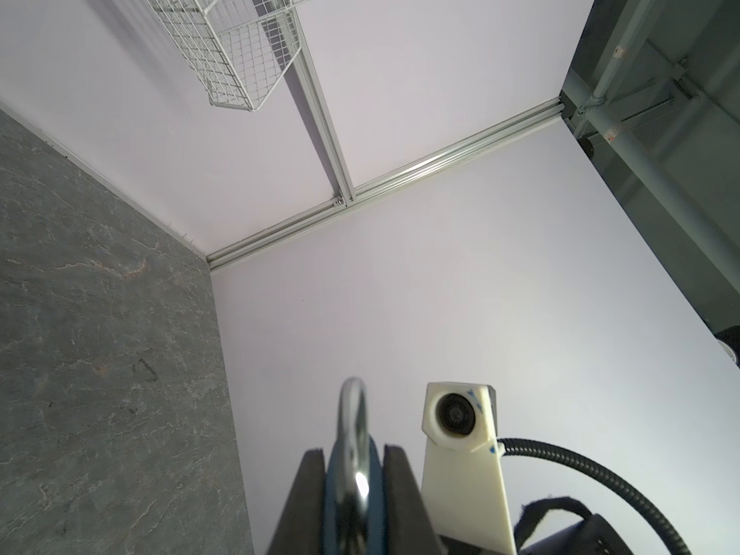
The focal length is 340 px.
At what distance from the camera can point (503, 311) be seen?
2.426 feet

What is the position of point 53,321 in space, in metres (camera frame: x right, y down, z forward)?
(-0.371, 0.047, 0.367)

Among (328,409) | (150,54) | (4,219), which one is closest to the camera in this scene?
(4,219)

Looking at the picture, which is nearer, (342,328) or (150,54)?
(150,54)

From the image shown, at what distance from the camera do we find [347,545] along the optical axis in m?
0.06

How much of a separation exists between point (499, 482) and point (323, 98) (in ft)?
1.90

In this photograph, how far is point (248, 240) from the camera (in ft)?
2.80

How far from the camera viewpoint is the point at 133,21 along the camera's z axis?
0.42 m

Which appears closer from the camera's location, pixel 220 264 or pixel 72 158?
pixel 72 158

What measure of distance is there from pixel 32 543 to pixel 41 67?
515 mm

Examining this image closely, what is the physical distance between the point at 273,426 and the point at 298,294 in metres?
0.28

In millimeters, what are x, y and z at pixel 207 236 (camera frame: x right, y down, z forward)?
(-396, -92, 793)

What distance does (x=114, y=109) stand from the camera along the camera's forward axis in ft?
1.60

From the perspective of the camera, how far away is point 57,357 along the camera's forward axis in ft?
1.17

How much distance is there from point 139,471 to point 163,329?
0.22m

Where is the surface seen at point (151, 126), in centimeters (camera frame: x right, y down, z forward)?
(-36.3, -23.4, 53.2)

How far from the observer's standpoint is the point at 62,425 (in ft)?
1.10

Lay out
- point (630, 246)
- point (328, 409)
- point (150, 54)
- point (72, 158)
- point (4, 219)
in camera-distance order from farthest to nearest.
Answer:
point (630, 246) → point (328, 409) → point (72, 158) → point (150, 54) → point (4, 219)

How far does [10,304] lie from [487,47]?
80.7 cm

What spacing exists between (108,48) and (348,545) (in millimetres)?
609

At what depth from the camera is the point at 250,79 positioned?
52.7 centimetres

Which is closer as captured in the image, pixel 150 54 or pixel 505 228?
pixel 150 54

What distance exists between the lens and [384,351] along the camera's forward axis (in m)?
0.74
